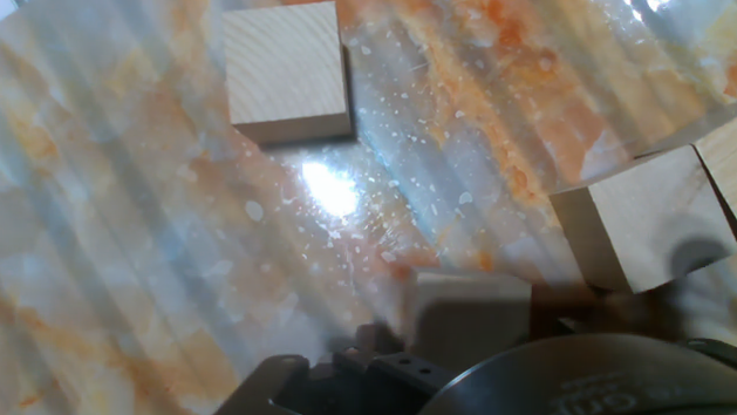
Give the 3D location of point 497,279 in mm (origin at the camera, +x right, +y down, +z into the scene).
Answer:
(53, 30, 217)

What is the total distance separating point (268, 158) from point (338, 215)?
0.046 metres

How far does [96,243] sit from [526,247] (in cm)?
21.9

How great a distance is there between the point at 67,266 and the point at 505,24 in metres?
0.257

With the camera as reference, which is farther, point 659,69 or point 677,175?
point 659,69

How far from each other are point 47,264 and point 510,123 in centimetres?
24.7

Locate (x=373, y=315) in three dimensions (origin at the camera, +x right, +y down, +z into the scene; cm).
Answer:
(0.2, 5.5, 26.8)

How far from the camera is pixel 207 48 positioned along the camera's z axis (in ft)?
0.908

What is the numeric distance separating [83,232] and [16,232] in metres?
0.035

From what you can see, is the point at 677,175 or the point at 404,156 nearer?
the point at 677,175

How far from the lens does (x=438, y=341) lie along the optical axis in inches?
8.04

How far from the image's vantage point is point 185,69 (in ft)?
0.907

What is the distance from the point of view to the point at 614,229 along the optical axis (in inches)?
8.56

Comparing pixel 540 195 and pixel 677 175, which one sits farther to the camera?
pixel 540 195

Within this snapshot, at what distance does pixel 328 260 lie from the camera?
0.270m

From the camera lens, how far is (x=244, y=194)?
0.272 m

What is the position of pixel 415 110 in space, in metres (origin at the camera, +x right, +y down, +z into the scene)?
(0.024, -0.050, 0.273)

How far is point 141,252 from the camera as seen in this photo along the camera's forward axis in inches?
10.72

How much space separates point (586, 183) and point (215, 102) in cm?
18.6

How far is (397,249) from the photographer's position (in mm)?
269

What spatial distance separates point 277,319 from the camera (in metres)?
0.269
